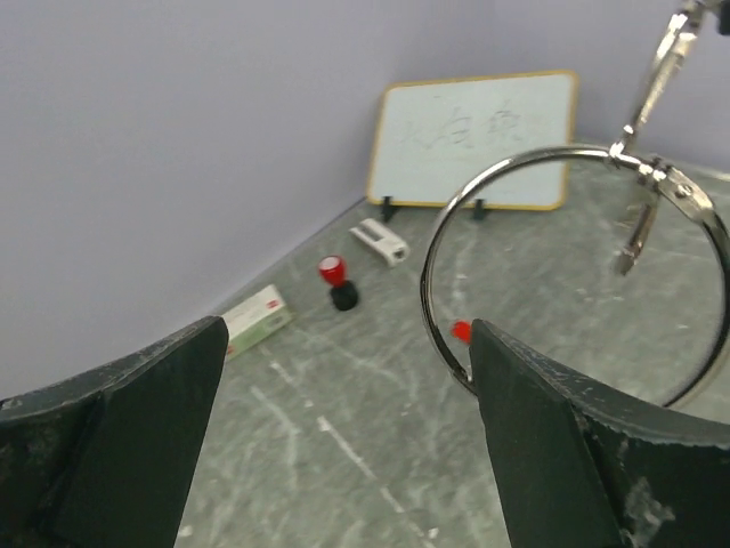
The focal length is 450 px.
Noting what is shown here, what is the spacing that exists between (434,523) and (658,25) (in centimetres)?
68.7

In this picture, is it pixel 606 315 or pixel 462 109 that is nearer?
pixel 606 315

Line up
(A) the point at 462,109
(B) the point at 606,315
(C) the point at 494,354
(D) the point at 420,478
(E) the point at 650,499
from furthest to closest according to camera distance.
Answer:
1. (A) the point at 462,109
2. (B) the point at 606,315
3. (D) the point at 420,478
4. (C) the point at 494,354
5. (E) the point at 650,499

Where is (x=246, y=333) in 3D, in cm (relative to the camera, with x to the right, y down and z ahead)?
(-15.7, 7.6, 60.1)

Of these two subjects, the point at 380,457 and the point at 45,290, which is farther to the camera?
the point at 45,290

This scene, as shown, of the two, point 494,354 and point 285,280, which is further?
point 285,280

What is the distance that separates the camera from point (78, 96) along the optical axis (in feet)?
1.625

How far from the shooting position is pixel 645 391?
43.2 centimetres

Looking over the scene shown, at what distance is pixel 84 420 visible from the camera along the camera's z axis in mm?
75

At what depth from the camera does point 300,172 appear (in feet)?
2.356

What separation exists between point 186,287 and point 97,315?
0.409 feet

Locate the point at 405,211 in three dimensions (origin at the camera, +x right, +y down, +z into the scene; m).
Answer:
(0.068, -0.107, 0.733)

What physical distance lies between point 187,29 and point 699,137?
71.6 cm

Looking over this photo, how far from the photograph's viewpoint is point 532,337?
50.8cm

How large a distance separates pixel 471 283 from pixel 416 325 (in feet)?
0.310

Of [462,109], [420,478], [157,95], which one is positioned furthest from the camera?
[462,109]

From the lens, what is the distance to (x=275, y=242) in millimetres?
745

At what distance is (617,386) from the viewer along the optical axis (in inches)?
17.38

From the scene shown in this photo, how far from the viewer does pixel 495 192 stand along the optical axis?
2.125 ft

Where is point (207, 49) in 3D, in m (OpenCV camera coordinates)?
(-0.196, -0.284, 0.554)

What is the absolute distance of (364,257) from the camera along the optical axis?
0.683m

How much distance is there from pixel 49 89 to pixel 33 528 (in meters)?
0.559

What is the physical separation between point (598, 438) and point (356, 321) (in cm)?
53.0
